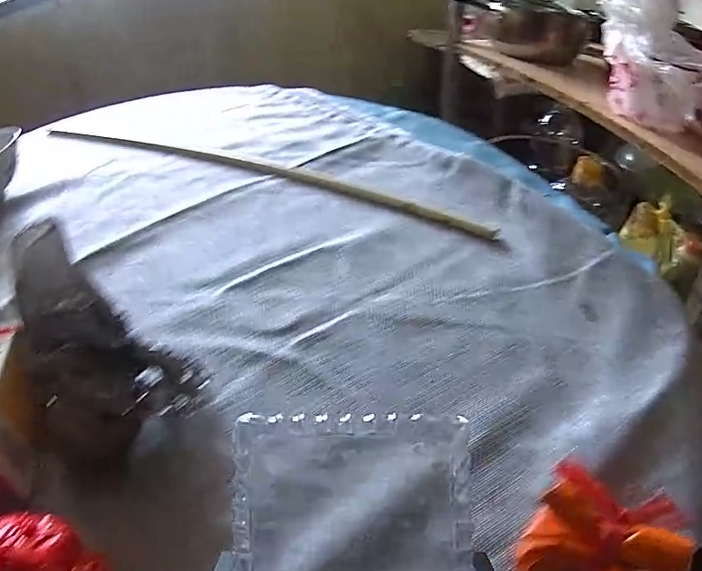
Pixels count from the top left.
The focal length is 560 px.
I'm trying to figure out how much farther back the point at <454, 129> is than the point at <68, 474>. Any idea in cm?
30.6 cm

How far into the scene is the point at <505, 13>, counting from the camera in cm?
84.4 cm

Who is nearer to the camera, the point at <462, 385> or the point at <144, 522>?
The point at <144, 522>

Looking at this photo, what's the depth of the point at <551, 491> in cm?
19.2 cm

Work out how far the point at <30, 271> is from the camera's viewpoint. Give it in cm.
22.5 cm

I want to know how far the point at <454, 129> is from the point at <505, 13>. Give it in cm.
46.8 cm

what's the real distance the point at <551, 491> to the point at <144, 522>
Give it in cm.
17.3 cm

